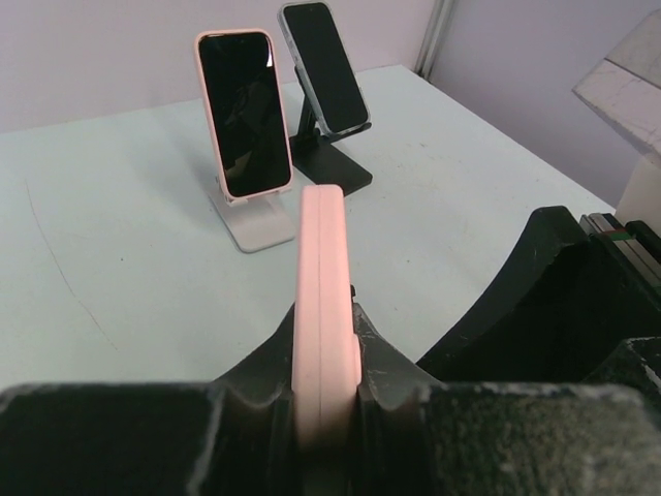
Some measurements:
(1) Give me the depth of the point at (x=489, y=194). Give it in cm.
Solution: Around 56.4 cm.
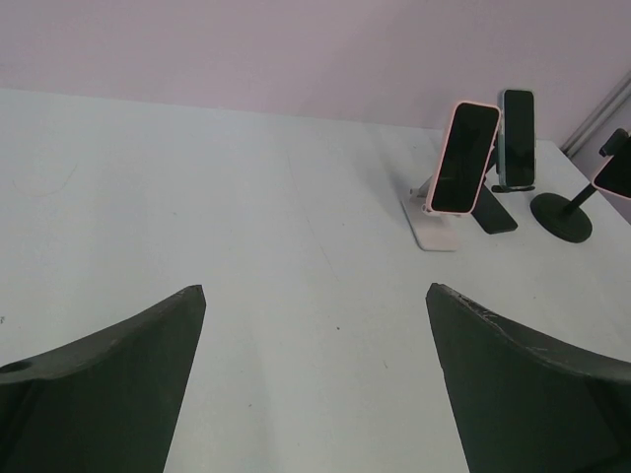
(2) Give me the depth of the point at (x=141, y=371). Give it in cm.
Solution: Around 9.9 cm.
